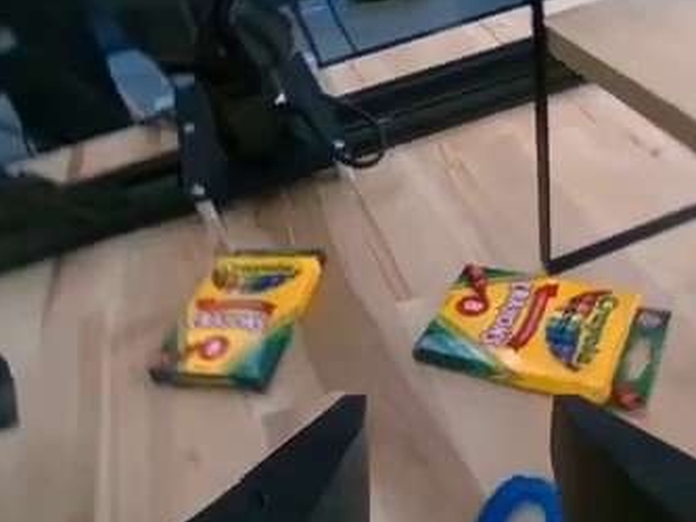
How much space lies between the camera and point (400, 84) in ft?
1.916

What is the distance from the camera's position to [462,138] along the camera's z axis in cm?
52.2

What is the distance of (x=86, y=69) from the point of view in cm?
86.7

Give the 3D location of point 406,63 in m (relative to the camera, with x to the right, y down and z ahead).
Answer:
(0.056, -0.183, 0.640)

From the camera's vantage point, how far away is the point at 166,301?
0.449 metres

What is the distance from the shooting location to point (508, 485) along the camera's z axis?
0.283m

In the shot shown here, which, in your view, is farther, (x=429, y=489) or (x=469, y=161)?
(x=469, y=161)

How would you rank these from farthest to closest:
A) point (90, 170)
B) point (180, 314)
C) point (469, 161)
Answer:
point (90, 170)
point (469, 161)
point (180, 314)

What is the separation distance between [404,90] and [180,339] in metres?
0.295

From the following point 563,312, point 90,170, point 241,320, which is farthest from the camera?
point 90,170

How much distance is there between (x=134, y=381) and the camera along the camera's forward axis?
397 millimetres

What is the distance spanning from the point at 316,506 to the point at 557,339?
0.282 m

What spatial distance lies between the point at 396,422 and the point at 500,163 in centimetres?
23.0

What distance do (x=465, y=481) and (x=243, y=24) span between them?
32.3 centimetres

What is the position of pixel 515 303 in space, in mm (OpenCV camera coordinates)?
(89, 23, 354)

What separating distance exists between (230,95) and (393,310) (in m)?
0.208

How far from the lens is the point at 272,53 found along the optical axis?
48.0 centimetres

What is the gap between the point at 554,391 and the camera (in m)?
0.313

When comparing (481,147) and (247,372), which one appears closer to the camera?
(247,372)

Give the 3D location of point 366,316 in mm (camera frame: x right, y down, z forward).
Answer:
(12, 32, 394)

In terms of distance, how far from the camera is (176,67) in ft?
1.569

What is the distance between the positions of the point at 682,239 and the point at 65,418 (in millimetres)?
365

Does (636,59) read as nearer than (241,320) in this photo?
Yes
